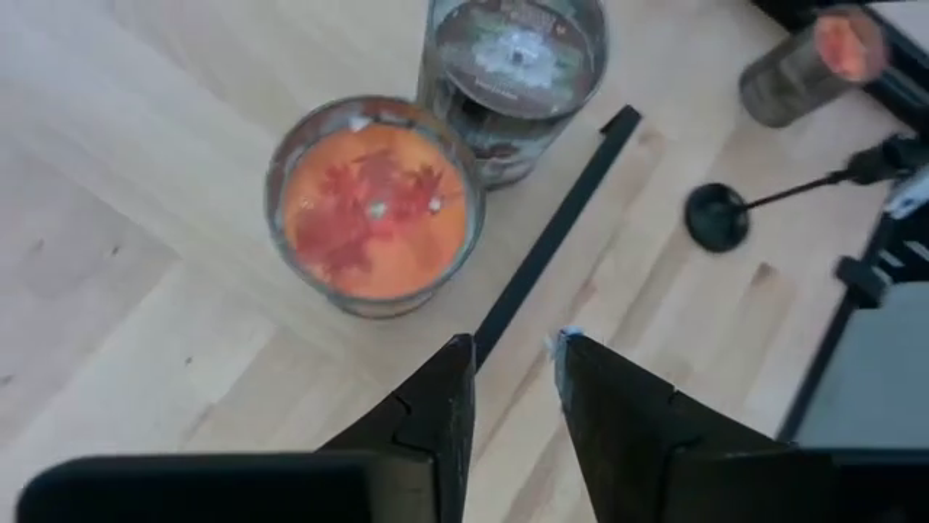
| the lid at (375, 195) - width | 7.0 cm |
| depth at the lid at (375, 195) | 18.3 cm |
